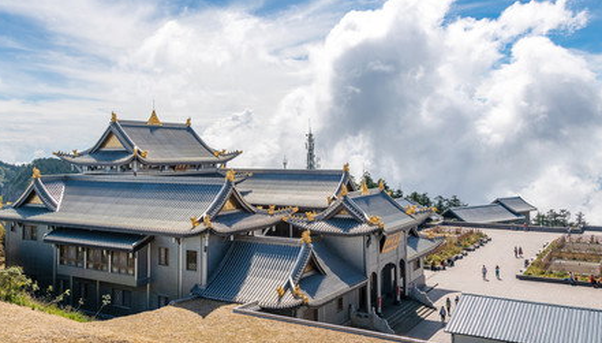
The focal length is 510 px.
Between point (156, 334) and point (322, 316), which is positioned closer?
point (156, 334)

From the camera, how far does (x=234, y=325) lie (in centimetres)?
2172

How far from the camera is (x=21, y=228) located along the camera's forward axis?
3392 centimetres

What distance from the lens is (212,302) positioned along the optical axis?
25600 mm

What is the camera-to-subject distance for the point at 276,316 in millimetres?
22782

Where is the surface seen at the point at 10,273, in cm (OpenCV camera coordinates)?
(-1552, 549, 2658)

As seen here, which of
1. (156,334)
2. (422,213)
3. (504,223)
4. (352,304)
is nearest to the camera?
(156,334)

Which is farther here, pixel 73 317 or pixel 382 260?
pixel 382 260

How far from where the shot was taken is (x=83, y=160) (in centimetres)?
4044

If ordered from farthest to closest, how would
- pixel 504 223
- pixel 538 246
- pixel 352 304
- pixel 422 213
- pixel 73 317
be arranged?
pixel 504 223 > pixel 538 246 > pixel 422 213 > pixel 352 304 > pixel 73 317

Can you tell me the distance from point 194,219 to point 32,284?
13118mm

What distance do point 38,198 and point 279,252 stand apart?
1846 cm

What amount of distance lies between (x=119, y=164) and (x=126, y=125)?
4162 mm

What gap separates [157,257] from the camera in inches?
1137

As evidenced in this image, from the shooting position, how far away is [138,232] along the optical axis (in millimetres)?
28675

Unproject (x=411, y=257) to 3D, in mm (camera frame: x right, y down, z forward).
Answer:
(7756, 6076, 37572)

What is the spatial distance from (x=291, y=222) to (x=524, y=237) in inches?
1779

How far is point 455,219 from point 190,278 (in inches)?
2279

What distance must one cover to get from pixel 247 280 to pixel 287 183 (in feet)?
66.3

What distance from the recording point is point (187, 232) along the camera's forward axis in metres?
26.7

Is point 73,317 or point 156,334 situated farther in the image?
point 73,317

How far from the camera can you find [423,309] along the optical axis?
35.7m

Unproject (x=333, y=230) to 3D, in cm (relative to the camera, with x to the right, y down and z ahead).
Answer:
(189, 348, 3099)
